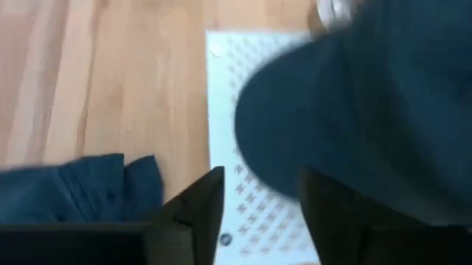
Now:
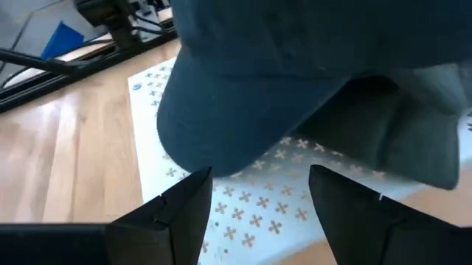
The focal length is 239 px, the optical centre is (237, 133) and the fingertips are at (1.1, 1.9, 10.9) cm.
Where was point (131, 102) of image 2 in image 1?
[208, 69]
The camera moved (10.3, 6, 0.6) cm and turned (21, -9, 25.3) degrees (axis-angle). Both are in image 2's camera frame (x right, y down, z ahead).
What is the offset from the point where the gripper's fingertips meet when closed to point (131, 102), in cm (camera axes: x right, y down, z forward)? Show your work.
Same point in image 1: (208, 69)
Lens distortion: small
Corrected for the turn = (208, 69) rotated by (-21, 9, -25.3) degrees = (240, 166)
Parallax in x = 240 - 131 = 109 px
Pixels from centre = 240 - 237 = 3 px
Depth = (focal length × move right - pixels from centre × move ahead) / parallax = (239 × 10.3 - 3 × 0.6) / 109 = (2461.7 - 1.8) / 109 = 2459.9 / 109 = 22.6 cm
Right of the camera = (x - centre x) × depth / focal length = (131 - 237) × 22.6 / 239 = -10.0 cm
Down from the camera = (y - centre y) × depth / focal length = (102 - 133) × 22.6 / 239 = -2.9 cm
Offset = (right, down, depth) - fingertips = (-10.0, -2.9, 22.6) - (1.1, 1.9, 10.9) = (-11.1, -4.8, 11.7) cm
Between the fingers? no
